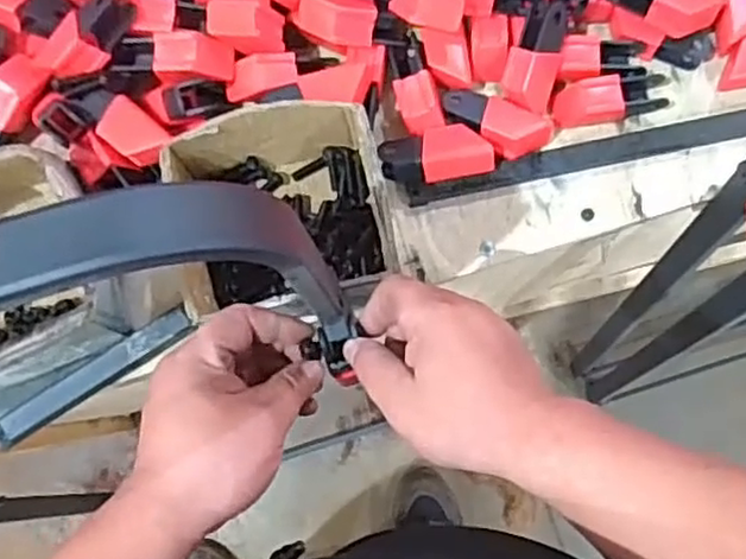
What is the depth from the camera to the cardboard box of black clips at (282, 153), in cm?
57.6
